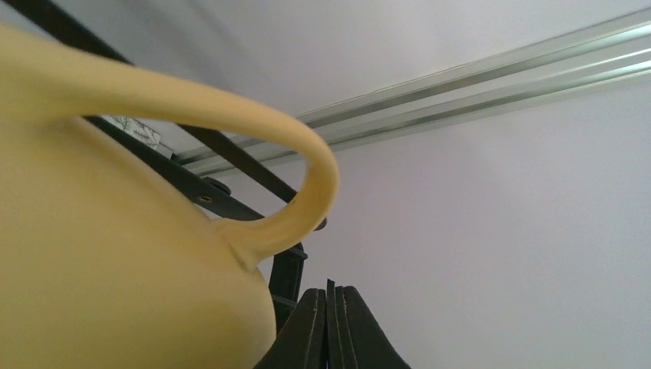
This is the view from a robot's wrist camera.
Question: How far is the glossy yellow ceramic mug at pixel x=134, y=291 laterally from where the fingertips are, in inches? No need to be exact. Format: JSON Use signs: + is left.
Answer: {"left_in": 2}

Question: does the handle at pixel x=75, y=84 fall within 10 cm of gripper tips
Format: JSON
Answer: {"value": true}

